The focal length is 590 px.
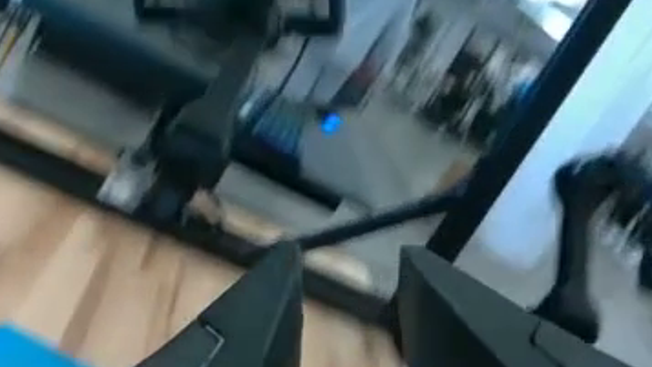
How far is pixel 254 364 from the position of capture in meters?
0.064

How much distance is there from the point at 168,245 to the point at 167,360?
762mm

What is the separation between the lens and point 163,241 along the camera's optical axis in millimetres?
801

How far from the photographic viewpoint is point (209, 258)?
2.714 ft

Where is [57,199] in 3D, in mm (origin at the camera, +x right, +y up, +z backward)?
(-351, -21, -755)

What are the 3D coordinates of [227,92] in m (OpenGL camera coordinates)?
(-0.125, 0.115, -0.737)

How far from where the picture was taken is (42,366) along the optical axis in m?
0.461

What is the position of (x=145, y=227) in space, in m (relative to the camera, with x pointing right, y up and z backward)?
(-0.250, -0.060, -0.806)

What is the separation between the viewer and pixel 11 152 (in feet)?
2.597

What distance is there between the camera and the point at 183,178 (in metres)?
0.796

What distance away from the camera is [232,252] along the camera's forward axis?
851 millimetres

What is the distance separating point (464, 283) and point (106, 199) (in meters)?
0.788

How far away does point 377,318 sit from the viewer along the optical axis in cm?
89.3

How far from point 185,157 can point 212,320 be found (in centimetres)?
71.2

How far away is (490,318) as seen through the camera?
0.077 meters
